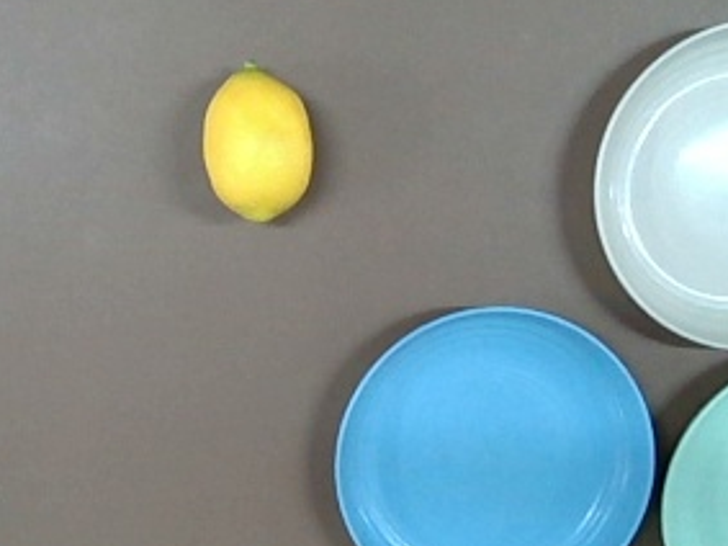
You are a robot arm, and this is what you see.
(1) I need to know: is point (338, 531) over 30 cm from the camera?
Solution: yes
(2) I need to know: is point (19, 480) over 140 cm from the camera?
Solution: no
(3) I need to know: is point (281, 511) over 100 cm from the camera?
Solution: no
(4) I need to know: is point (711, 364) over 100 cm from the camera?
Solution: no
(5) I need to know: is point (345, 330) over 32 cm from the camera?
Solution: yes
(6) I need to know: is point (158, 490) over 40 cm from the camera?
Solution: yes
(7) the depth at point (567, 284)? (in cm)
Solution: 65.4 cm
